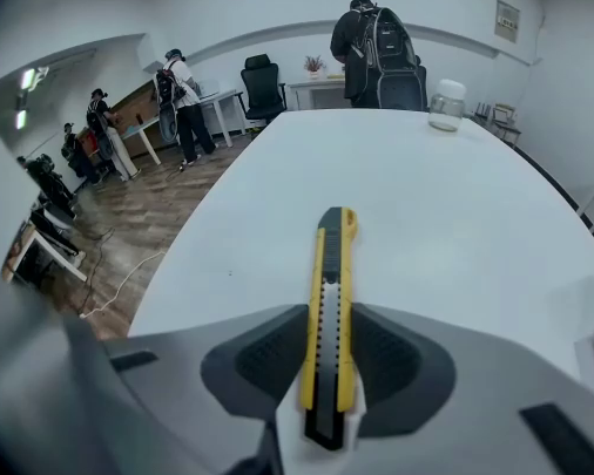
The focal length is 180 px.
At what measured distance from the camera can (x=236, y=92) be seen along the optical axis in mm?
2131

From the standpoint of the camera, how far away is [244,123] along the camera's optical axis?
2.531 metres

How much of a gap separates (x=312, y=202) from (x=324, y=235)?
0.064m

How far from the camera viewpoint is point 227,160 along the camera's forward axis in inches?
81.73

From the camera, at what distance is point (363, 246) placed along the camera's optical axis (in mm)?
142

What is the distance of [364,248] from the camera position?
0.141 meters

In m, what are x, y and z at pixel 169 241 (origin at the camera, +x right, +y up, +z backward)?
(-1.044, -0.049, -1.338)

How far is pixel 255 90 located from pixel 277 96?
0.323m

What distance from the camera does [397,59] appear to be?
24.20 inches

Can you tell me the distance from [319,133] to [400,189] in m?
0.218

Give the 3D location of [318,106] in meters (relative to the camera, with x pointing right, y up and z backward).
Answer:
(0.255, 1.910, -2.142)

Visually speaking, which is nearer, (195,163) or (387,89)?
(387,89)

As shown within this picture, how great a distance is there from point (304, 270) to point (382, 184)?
0.137 meters

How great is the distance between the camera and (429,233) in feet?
0.438

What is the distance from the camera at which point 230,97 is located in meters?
2.205

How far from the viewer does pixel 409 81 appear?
0.676m

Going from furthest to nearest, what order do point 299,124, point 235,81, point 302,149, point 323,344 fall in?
1. point 235,81
2. point 299,124
3. point 302,149
4. point 323,344

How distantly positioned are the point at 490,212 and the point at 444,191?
0.061 meters

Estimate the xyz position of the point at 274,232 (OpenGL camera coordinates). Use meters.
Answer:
(-0.022, 0.004, -0.171)

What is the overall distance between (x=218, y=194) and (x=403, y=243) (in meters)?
0.227

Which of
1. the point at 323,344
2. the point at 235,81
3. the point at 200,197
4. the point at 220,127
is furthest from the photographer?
the point at 220,127

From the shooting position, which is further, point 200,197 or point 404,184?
point 200,197

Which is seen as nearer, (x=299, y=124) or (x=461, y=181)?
(x=461, y=181)
